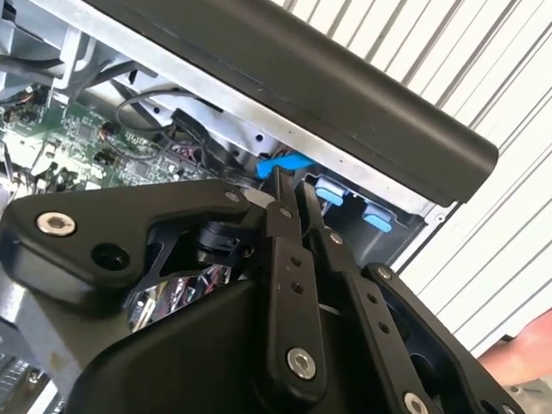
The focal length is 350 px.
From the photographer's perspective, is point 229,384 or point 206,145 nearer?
point 229,384

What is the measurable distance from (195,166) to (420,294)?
0.941ft

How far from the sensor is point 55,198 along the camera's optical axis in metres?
0.075

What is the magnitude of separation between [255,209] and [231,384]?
6.7 centimetres

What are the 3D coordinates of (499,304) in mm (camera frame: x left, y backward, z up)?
(-260, -405, -114)

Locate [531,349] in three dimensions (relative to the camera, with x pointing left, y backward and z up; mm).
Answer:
(-385, -524, -214)

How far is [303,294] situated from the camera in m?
0.084

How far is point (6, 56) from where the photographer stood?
220 mm

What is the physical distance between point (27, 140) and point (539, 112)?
470mm

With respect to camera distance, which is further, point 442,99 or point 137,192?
point 442,99

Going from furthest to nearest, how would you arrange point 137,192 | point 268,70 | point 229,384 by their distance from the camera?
1. point 268,70
2. point 137,192
3. point 229,384

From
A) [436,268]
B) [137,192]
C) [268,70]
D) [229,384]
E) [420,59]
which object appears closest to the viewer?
[229,384]

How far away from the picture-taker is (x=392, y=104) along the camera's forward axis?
0.161m

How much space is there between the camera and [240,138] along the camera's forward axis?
0.243 m

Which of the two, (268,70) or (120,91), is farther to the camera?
(120,91)

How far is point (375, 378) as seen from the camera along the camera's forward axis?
0.072 meters

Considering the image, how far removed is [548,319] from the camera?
1.709 feet

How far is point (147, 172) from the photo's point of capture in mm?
341

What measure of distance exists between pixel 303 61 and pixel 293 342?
12.3 cm

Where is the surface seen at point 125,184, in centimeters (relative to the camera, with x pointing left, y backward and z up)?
(14.9, -34.7, 2.2)

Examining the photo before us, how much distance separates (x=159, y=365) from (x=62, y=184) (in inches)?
13.64

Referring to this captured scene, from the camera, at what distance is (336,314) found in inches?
3.70

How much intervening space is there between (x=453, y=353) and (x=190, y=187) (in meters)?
0.086
